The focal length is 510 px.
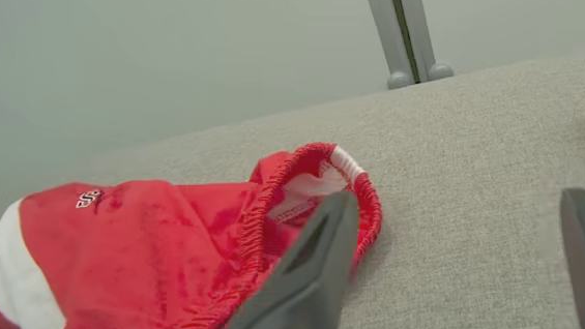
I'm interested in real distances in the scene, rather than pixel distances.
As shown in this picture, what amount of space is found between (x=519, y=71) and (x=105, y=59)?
728mm

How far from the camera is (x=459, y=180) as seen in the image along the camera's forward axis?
30.1 centimetres

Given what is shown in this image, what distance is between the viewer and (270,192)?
0.914 ft

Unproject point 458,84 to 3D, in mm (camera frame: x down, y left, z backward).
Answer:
(-73, -146, -440)

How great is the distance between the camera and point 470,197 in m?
0.284

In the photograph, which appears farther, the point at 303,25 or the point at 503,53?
the point at 303,25

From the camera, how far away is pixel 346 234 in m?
0.100

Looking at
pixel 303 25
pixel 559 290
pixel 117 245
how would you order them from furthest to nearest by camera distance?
pixel 303 25, pixel 117 245, pixel 559 290

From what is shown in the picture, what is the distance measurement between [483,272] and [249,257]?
11.6cm

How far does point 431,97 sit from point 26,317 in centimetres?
30.8

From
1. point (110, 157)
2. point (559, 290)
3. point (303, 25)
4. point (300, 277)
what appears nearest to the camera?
point (300, 277)

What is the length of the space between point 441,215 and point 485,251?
0.130 ft

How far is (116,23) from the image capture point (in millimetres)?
907

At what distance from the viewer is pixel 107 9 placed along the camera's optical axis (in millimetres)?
899

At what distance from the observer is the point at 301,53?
2.843 ft

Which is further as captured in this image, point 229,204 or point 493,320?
point 229,204

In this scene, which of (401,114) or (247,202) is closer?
(247,202)

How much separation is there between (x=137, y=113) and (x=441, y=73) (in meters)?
0.533

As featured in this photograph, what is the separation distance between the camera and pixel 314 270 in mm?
87

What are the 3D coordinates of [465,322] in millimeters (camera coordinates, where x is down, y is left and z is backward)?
(71, -76, -218)

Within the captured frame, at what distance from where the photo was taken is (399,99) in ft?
1.442

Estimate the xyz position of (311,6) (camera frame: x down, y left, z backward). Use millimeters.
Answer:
(-248, -30, -822)

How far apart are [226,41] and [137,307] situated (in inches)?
26.90
